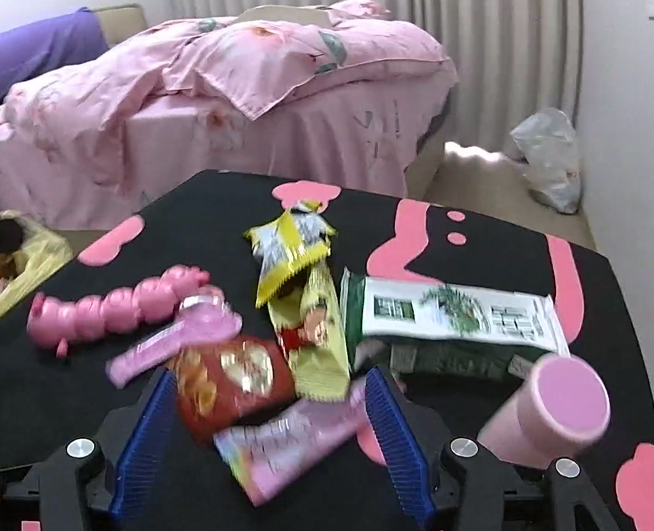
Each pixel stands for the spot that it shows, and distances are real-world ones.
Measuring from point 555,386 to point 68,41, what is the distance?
2.52 m

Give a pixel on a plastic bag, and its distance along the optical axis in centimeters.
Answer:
(548, 159), 142.9 centimeters

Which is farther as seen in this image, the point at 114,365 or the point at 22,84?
the point at 22,84

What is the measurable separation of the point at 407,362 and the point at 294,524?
0.12 metres

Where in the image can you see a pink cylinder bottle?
(551, 413)

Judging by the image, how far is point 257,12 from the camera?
61.8 centimetres

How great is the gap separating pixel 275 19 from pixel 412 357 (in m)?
0.69

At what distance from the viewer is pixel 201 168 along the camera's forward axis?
0.59 metres

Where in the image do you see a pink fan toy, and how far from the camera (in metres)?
[178, 340], 0.242 metres

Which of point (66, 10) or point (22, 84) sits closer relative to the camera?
point (22, 84)

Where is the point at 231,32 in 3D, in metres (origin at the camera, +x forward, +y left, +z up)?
(0.474, 0.129, 0.350)

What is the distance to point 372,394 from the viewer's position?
113 mm

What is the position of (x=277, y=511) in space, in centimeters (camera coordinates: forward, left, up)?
(15.7, 2.0, -12.1)

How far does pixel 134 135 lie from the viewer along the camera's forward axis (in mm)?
609

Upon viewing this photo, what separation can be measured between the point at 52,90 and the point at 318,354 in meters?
0.78

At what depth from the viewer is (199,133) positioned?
0.55m

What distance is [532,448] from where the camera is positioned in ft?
0.47

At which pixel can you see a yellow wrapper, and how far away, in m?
(291, 248), 0.262 m

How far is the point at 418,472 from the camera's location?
2.85 inches

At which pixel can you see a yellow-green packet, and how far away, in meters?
[319, 340], 0.203 meters

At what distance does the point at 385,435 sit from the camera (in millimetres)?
97

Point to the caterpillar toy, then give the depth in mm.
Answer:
(117, 306), 236 mm

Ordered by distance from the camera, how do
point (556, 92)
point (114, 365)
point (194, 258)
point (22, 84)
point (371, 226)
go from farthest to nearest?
point (556, 92) > point (22, 84) > point (371, 226) > point (194, 258) > point (114, 365)
